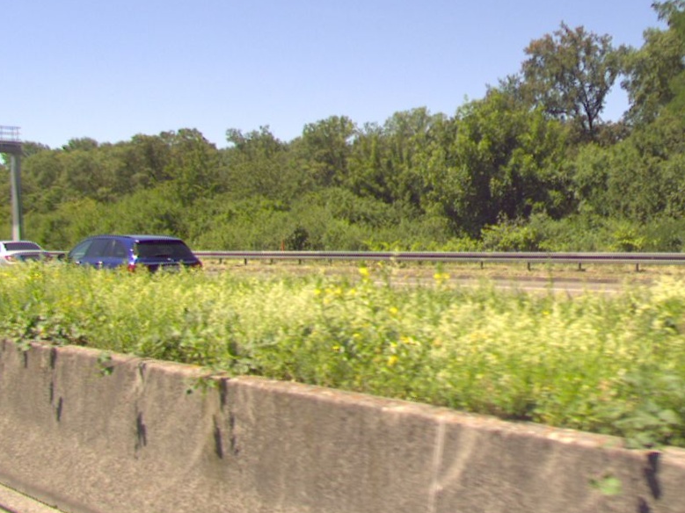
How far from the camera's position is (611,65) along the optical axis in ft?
227

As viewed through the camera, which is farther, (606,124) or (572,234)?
(606,124)

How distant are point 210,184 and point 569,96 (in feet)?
102

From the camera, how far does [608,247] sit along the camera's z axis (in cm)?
2843

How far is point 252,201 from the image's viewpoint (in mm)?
57847

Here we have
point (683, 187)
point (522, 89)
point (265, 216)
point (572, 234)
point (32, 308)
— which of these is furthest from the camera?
point (522, 89)

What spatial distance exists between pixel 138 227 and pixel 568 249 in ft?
100

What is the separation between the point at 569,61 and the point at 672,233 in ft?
161

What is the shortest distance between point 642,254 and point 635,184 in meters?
5.27

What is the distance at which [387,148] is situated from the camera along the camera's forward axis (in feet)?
175

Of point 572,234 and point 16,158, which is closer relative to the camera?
point 572,234

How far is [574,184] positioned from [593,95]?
45225mm

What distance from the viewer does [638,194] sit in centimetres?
3072

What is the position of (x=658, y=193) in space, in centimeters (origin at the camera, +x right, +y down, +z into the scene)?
(1117, -214, 2968)

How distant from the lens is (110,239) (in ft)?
180

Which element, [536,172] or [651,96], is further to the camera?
[651,96]

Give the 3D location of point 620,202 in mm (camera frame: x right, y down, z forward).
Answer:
(9984, -1874, 30308)

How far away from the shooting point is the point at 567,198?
33234mm

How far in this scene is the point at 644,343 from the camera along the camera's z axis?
11.3 feet

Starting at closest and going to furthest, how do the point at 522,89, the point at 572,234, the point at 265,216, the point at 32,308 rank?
the point at 32,308
the point at 572,234
the point at 265,216
the point at 522,89

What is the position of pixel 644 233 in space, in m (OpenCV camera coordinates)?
(9.90, -0.72, 27.58)

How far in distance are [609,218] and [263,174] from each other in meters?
29.6

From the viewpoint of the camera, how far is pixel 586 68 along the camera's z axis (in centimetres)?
7059
